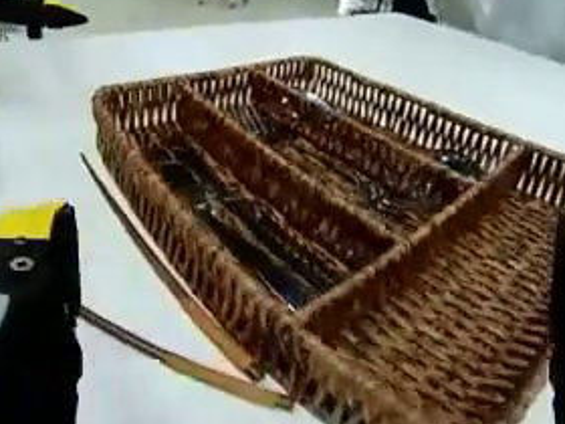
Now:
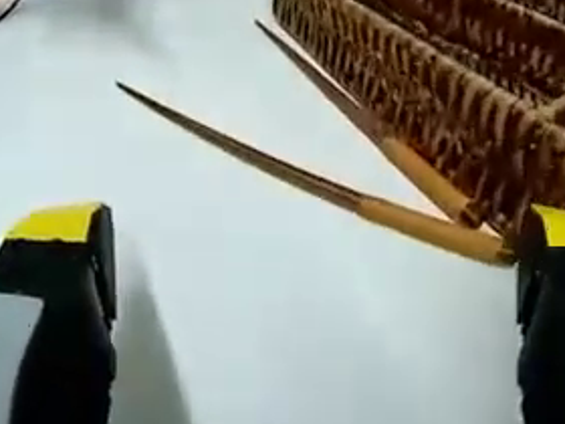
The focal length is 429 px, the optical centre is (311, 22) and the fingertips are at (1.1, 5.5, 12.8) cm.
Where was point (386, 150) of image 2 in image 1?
[185, 307]
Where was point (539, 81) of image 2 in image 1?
[329, 245]
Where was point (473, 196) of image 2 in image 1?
[255, 356]
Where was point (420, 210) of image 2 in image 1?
[211, 366]
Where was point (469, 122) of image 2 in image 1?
[242, 308]
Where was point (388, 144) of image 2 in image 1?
[186, 303]
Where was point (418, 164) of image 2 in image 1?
[210, 324]
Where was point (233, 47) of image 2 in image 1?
[59, 183]
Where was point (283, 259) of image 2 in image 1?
[105, 396]
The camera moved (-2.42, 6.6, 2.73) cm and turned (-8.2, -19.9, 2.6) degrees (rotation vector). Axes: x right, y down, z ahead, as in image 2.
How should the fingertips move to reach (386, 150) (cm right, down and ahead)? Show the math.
Same point in image 1: (185, 307)
Lens distortion: too large to triangulate
Estimated depth ≈ 18.3 cm
Right of the camera ≈ 3.4 cm
Down from the camera ≈ 5.7 cm
From the fingertips = (right, down, depth) − fingertips = (3.4, 5.7, 18.3) − (1.1, 5.5, 12.8) = (2.3, 0.2, 5.5) cm
Between the fingers? no
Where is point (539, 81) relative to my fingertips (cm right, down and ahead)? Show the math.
Same point in image 1: (329, 245)
Lens distortion: too large to triangulate
Estimated depth ≈ 20.2 cm
Right of the camera ≈ 12.1 cm
Down from the camera ≈ 3.1 cm
From the fingertips = (right, down, depth) − fingertips = (12.1, 3.1, 20.2) − (1.1, 5.5, 12.8) = (11.0, -2.4, 7.4) cm
Between the fingers? no
